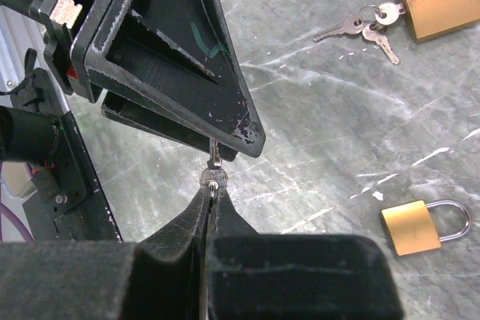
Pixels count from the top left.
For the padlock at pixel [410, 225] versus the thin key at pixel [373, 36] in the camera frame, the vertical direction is down.
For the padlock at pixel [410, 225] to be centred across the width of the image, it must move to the left.
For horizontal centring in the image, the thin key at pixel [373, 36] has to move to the left.
